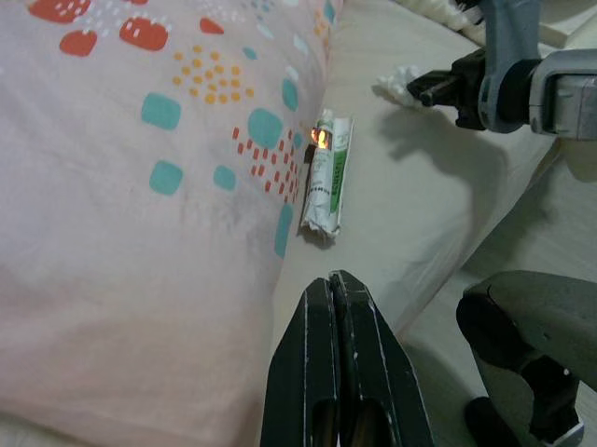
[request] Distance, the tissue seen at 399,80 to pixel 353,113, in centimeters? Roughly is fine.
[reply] ~7 centimeters.
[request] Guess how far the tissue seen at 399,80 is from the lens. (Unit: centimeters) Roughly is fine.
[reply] ~43 centimeters.
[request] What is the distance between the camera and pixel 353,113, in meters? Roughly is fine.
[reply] ~0.41 meters.
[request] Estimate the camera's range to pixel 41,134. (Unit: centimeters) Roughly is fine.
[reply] ~21 centimeters.
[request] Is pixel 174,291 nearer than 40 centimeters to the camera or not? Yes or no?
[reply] Yes.
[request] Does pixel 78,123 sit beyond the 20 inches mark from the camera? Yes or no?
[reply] No.
